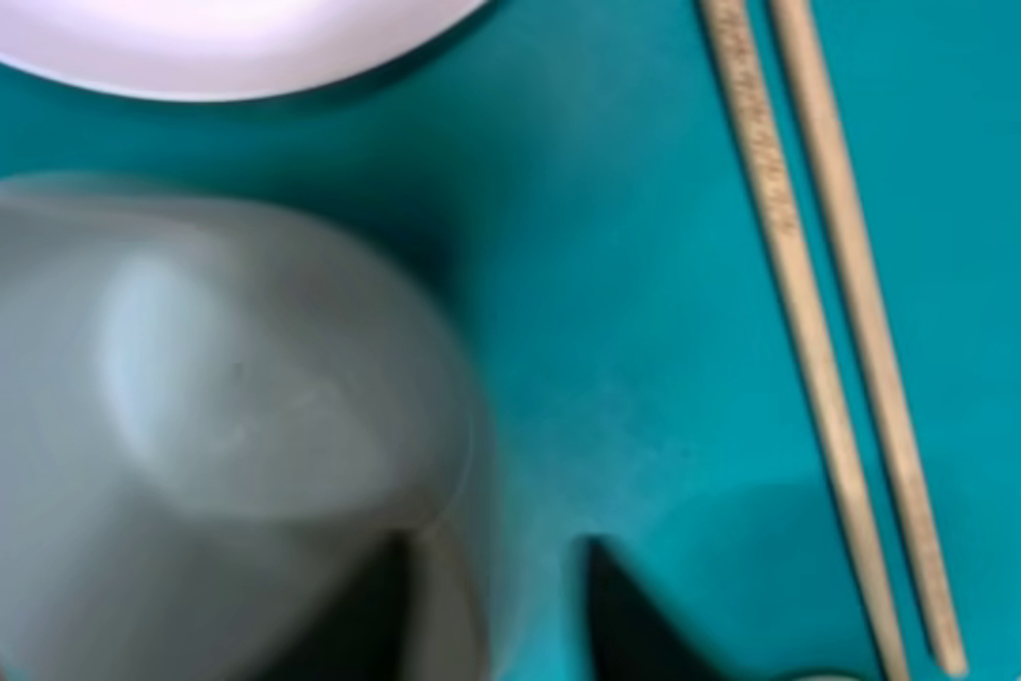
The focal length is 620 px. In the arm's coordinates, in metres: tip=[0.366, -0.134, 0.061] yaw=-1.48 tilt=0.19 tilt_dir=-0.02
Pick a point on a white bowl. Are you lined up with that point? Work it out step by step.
White bowl: at (176, 417)
Going straight down, the gripper lands at: (490, 416)
Gap right in the image ≈ -0.072 m
Gap up in the image ≈ 0.004 m
Image right, in the arm's axes = (cos(yaw), sin(yaw)) = (cos(-1.48), sin(-1.48)) = (0.091, -0.996)
Image up, in the arm's axes = (-sin(yaw), cos(yaw)) = (0.996, 0.091)
Move = gap right × image right + gap up × image up = -0.072 × (0.091, -0.996) + 0.004 × (0.996, 0.091) = (-0.003, 0.072) m
Target = tip + move = (0.366, -0.134) + (-0.003, 0.072) = (0.363, -0.062) m
Length of the move = √((-0.003)² + 0.072²) = 0.072 m
Lined up (within 0.02 m)? 0.072 ≥ 0.02, so no
